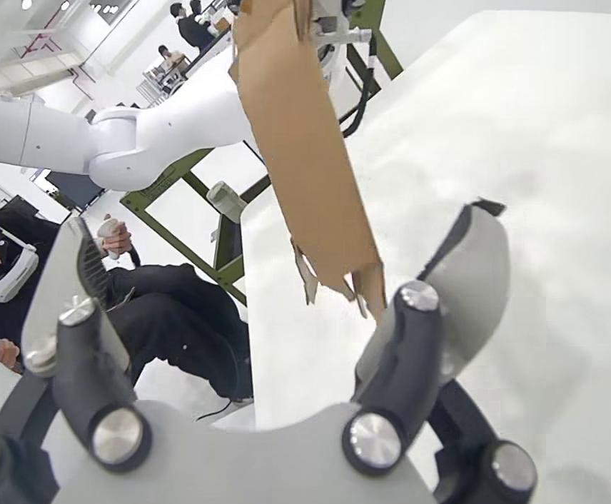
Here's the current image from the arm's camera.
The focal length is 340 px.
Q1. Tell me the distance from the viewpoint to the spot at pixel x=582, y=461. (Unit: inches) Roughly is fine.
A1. 9 inches.

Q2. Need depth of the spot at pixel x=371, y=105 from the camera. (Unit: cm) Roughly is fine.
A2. 67 centimeters.

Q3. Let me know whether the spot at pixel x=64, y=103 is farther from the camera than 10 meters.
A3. Nope.

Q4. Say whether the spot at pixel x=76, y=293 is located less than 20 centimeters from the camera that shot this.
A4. Yep.

